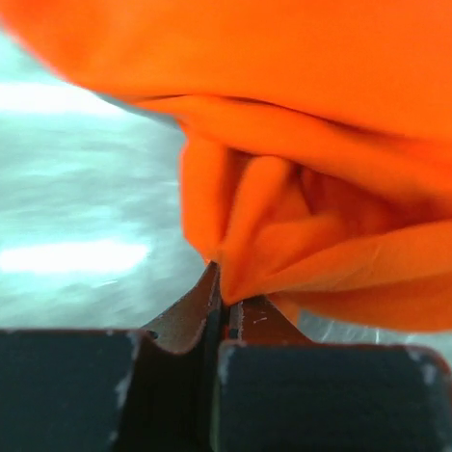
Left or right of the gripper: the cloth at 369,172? Right
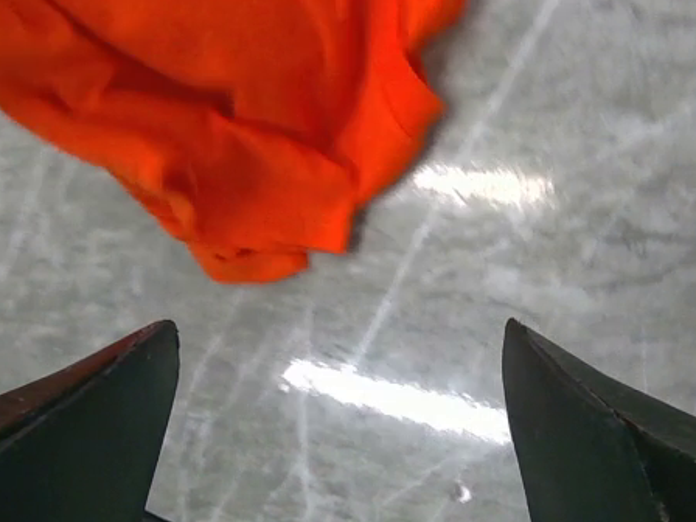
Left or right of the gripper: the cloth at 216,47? Left
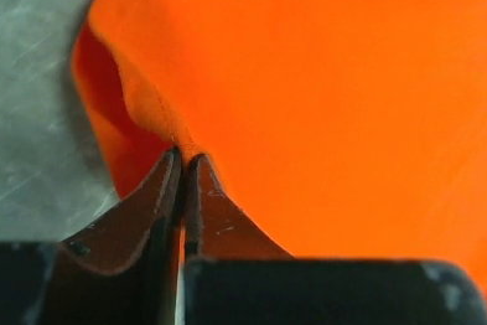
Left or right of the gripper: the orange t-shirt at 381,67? Right
